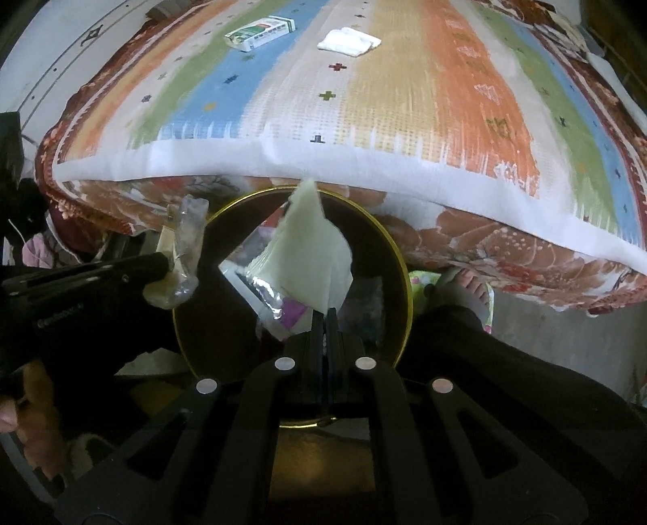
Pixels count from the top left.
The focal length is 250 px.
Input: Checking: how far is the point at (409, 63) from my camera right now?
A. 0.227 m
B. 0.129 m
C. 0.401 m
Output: A
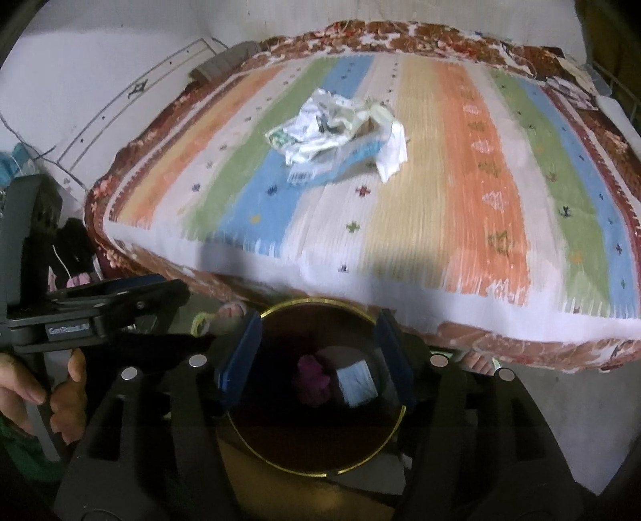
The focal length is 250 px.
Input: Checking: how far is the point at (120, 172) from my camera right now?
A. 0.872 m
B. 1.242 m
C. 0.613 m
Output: C
